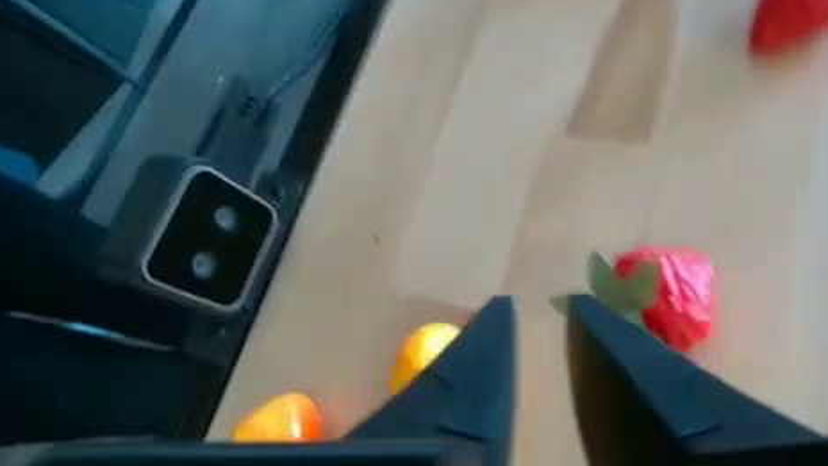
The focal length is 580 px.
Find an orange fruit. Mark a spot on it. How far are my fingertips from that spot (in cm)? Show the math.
Where the fingertips would meet: at (548, 313), depth ≈ 10.9 cm
Orange fruit: at (286, 420), depth ≈ 17.6 cm
Forward = object depth - fingertip depth = 17.6 - 10.9 = 6.7 cm
Right of the fingertips ≈ -7.4 cm
Down from the fingertips ≈ 4.5 cm
Distance = sqrt(forward^2 + right^2 + down^2) = sqrt(6.7^2 + (-7.4)^2 + 4.5^2) = 10.9 cm
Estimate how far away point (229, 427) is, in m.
0.206
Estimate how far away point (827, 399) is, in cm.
15.3
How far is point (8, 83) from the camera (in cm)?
147.5
